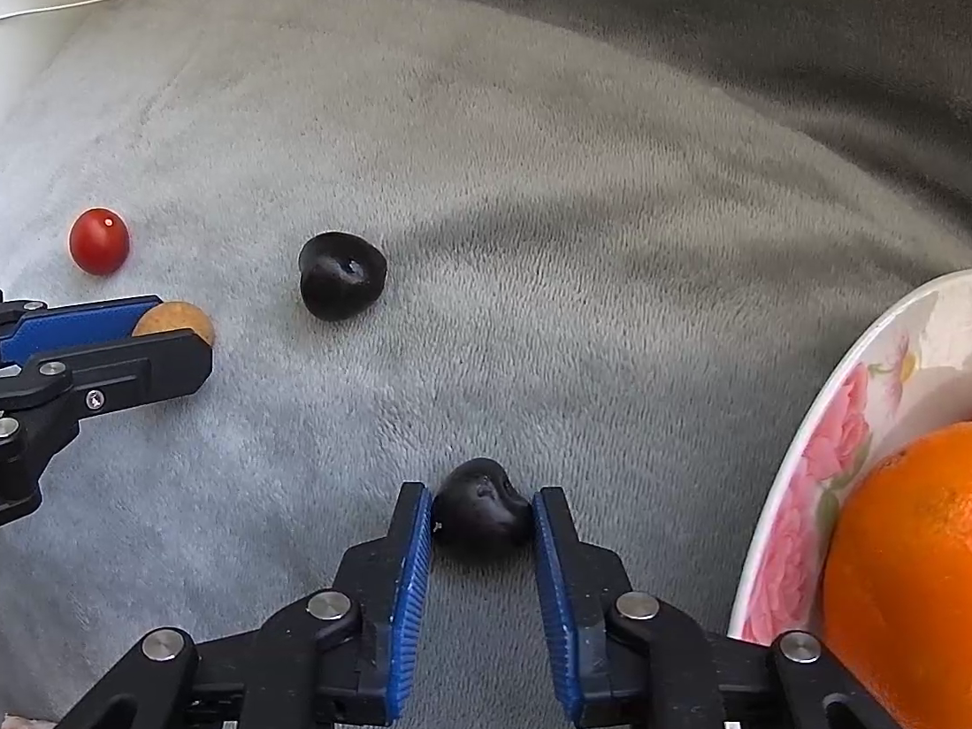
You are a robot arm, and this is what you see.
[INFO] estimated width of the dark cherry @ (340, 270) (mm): 23
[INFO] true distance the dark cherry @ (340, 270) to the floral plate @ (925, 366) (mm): 151
